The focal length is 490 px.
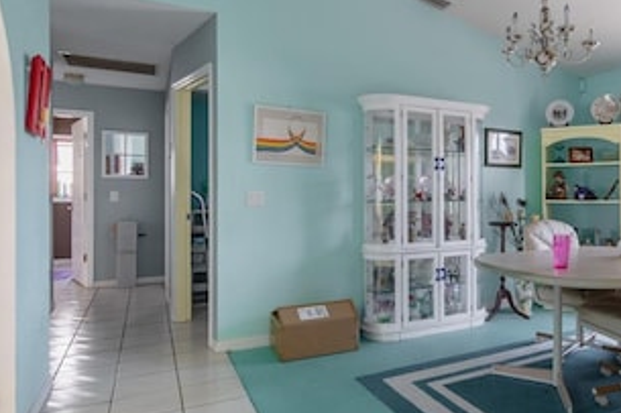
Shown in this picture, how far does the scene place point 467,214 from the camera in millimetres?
4005

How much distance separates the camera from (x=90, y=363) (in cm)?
378

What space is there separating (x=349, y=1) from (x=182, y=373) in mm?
2949

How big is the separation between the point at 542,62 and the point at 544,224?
1.46 metres

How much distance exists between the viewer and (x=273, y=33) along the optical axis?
3.76 metres

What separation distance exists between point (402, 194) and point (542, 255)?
1.24 metres

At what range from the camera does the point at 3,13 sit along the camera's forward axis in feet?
7.46

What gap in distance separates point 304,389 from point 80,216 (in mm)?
4565

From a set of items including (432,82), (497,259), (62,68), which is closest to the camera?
(497,259)

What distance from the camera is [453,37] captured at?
4215 mm

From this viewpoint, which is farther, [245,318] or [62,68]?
[62,68]

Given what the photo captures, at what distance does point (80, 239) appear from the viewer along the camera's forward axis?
21.9ft

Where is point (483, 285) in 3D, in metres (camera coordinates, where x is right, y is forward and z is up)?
(1.66, 4.41, -0.74)

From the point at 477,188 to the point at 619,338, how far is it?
2092mm

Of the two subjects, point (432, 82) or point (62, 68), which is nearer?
point (432, 82)

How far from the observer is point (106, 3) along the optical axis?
3599 mm

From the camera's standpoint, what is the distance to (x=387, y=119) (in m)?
3.93

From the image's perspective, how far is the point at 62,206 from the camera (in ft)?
28.1

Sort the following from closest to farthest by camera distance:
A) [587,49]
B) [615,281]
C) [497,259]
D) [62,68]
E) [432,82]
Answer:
[615,281] < [587,49] < [497,259] < [432,82] < [62,68]

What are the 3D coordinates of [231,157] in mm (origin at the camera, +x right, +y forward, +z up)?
(-501, 3751, 371)

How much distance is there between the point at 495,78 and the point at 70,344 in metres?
4.10

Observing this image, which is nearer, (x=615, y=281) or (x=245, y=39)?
(x=615, y=281)

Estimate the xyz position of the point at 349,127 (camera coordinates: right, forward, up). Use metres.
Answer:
(0.36, 4.01, 0.66)
